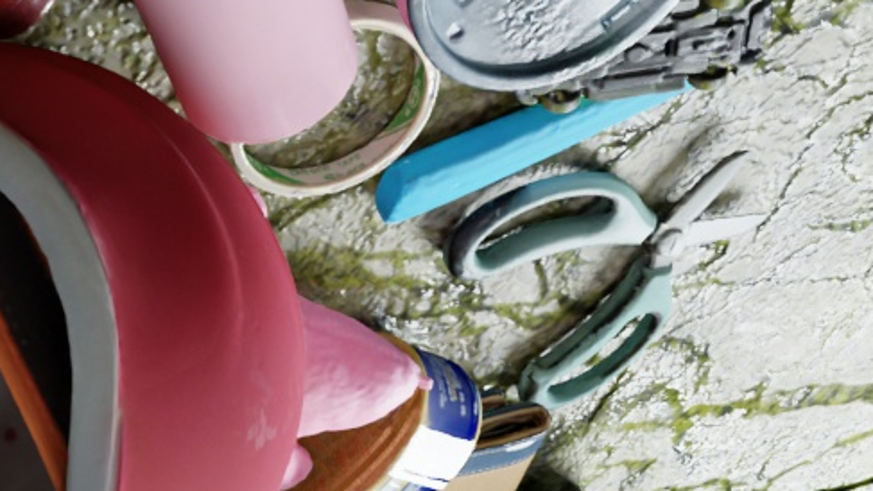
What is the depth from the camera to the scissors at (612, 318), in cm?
75.8
